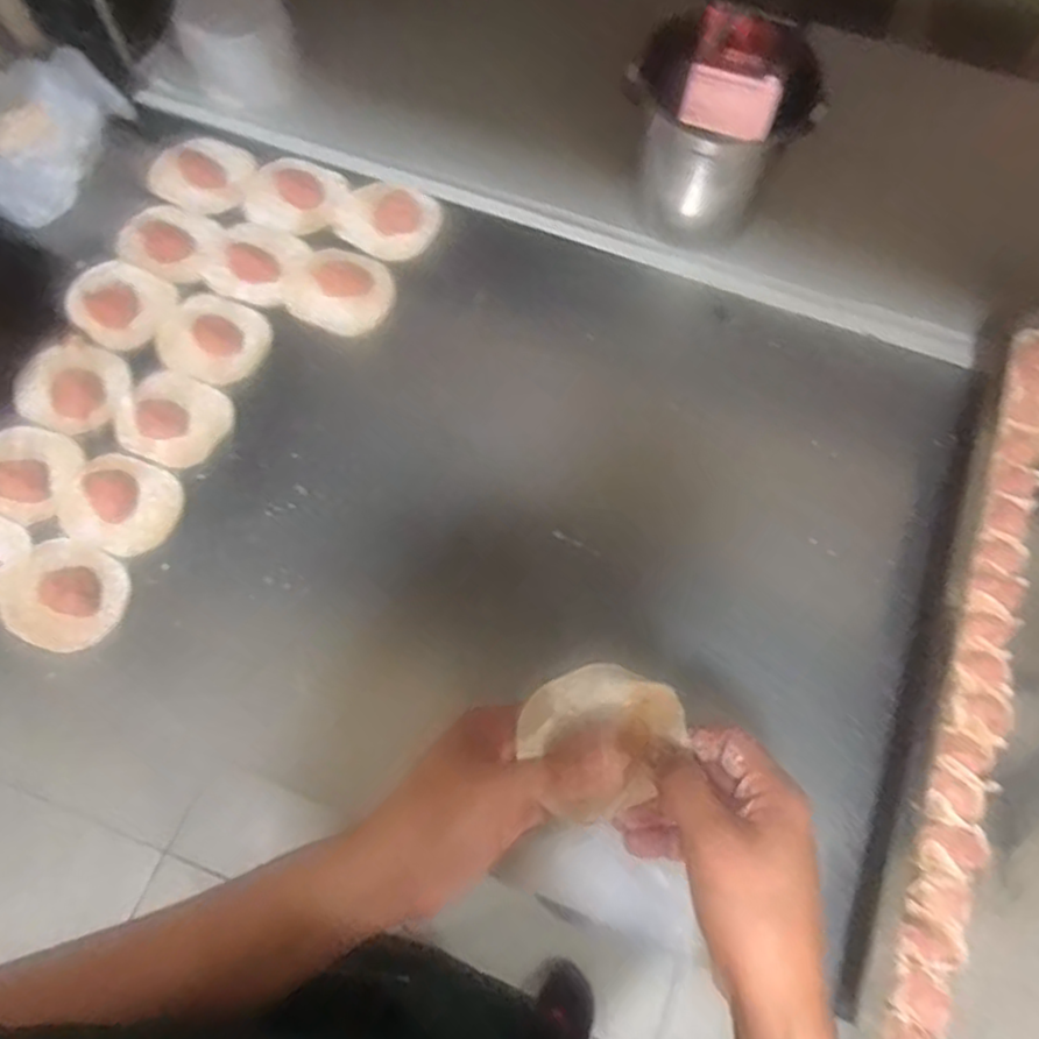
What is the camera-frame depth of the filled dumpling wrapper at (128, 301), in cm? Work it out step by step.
Edges: (75, 277), (155, 333)
True size across the view ≈ 7.8 cm
Apparent size = √((155 − 75)² + (333 − 277)²) = 98 px
Focal length ≈ 820 px
Distance from the camera = focal length × true size ÷ apparent size = 820 × 7.8 ÷ 98 = 65.3 cm
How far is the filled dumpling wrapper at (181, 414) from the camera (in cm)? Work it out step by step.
Edges: (122, 399), (222, 441)
True size across the view ≈ 8.2 cm
Apparent size = √((222 − 122)² + (441 − 399)²) = 108 px
Distance from the camera = focal length × true size ÷ apparent size = 820 × 8.2 ÷ 108 = 62.3 cm
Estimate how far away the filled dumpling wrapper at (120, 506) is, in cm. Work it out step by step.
Edges: (71, 484), (174, 528)
True size across the view ≈ 8.2 cm
Apparent size = √((174 − 71)² + (528 − 484)²) = 112 px
Distance from the camera = focal length × true size ÷ apparent size = 820 × 8.2 ÷ 112 = 60.0 cm
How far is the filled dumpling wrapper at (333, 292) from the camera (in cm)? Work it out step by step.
Edges: (295, 273), (391, 311)
True size across the view ≈ 8.4 cm
Apparent size = √((391 − 295)² + (311 − 273)²) = 103 px
Distance from the camera = focal length × true size ÷ apparent size = 820 × 8.4 ÷ 103 = 66.9 cm
